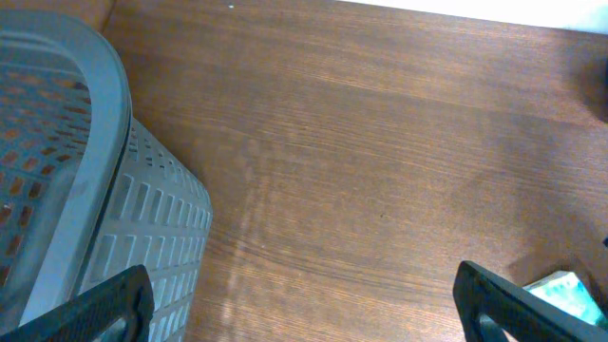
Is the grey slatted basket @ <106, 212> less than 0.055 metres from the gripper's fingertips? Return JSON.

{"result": false}

